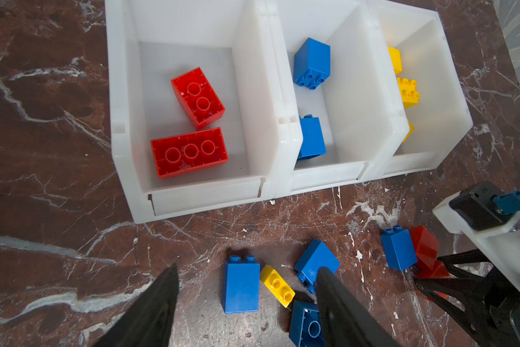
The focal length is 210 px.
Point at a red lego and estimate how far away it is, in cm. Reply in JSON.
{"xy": [197, 97], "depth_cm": 20.4}
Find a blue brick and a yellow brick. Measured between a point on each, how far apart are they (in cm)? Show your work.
Blue brick: pixel (399, 248), depth ≈ 25.2 cm
Yellow brick: pixel (277, 285), depth ≈ 19.4 cm
Difference across the image ≈ 15.7 cm
Depth difference = 25.2 - 19.4 = 5.8 cm
Distance = √(difference across the image² + depth difference²) = √(15.7² + 5.8²) = 16.7 cm
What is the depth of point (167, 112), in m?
0.21
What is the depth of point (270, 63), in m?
0.17
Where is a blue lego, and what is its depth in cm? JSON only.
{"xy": [312, 56], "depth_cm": 24.2}
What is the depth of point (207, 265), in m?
0.20
